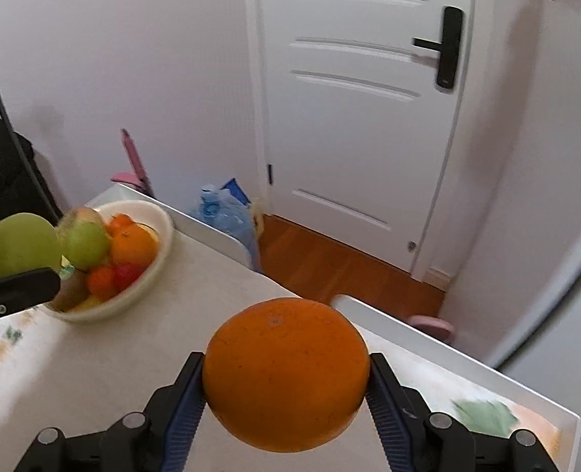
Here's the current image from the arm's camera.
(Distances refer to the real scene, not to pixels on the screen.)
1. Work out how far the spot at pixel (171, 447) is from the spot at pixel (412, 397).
My estimate is 7.2 centimetres.
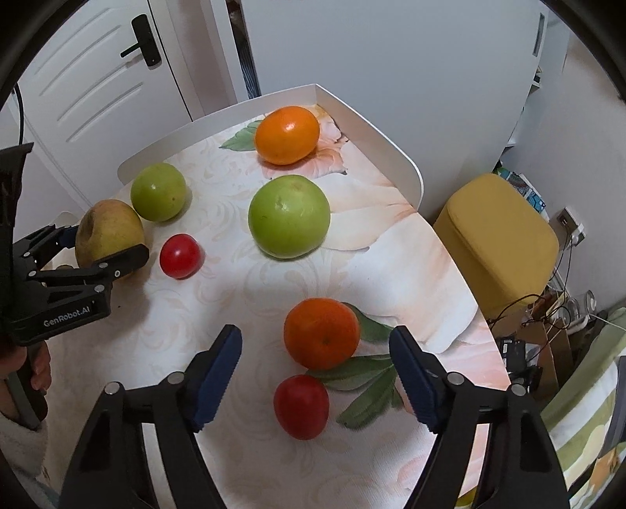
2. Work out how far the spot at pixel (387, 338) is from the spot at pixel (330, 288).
My estimate is 4.6 centimetres.
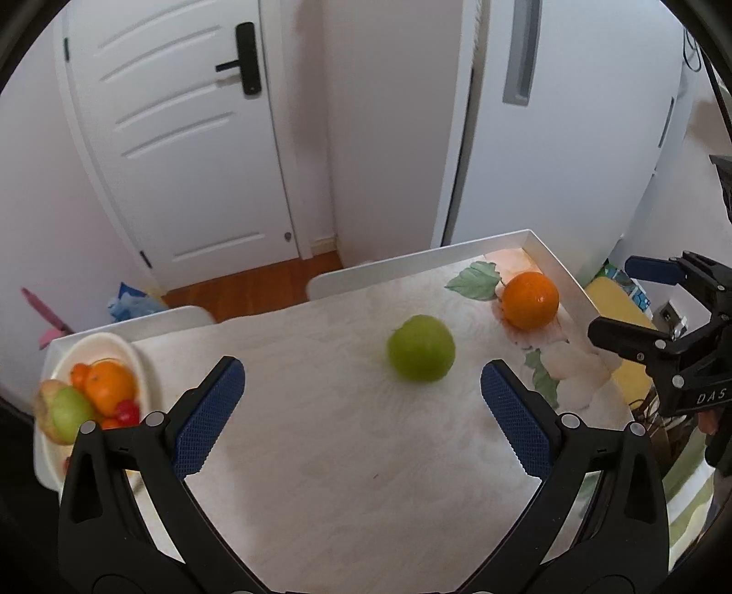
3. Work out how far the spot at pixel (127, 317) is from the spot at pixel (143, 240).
My estimate is 51.5 centimetres.
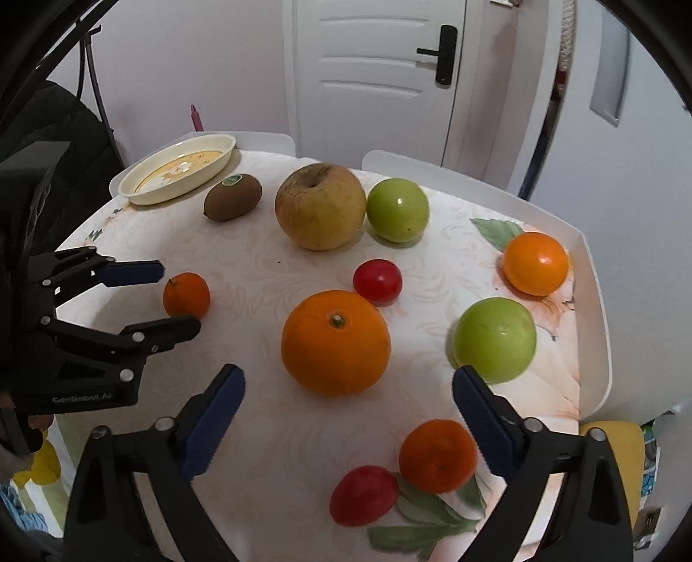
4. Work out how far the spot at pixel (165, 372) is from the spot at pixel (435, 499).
My estimate is 17.8 centimetres.
